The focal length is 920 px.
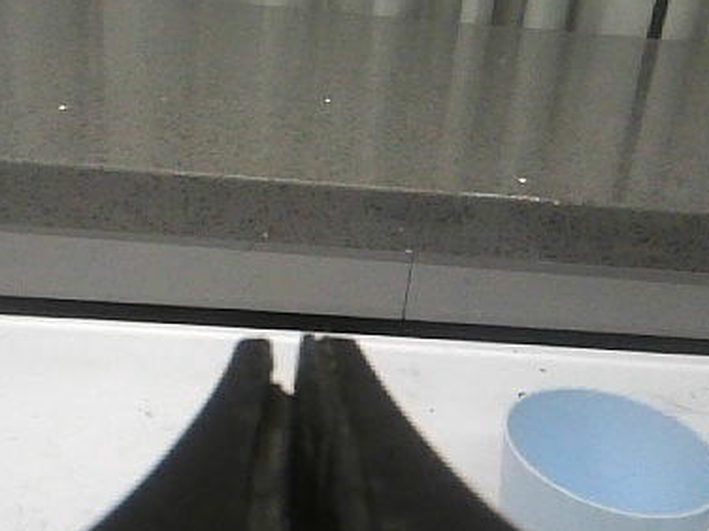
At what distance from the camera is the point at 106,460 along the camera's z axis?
0.425 m

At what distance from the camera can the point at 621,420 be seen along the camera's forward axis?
37.1cm

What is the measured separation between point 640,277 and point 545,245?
6.4 cm

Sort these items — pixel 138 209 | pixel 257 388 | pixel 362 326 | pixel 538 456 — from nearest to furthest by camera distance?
pixel 257 388, pixel 538 456, pixel 138 209, pixel 362 326

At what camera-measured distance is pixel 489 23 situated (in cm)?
113.2

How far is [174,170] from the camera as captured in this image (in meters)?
0.511

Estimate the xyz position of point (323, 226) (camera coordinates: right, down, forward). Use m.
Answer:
(-0.018, -0.022, 0.532)

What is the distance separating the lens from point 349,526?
0.079 metres

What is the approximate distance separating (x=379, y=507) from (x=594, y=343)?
0.534 metres

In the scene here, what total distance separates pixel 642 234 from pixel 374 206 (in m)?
0.158

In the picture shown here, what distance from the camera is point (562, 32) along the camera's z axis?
3.651ft

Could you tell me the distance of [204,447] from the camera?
9.1 cm

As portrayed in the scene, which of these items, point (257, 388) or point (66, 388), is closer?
point (257, 388)

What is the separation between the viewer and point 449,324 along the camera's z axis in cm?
57.9

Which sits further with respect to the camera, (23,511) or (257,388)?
(23,511)

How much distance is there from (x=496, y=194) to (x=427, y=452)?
45.6 centimetres

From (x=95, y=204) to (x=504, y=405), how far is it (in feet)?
0.824

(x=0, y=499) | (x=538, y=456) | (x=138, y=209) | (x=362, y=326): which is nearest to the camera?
(x=538, y=456)

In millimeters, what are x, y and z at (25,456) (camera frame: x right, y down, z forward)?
(-149, 86, 421)

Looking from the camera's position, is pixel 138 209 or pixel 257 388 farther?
pixel 138 209

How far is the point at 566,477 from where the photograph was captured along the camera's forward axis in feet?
1.222

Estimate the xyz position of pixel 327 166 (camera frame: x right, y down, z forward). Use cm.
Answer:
(-1.6, -5.9, 54.8)
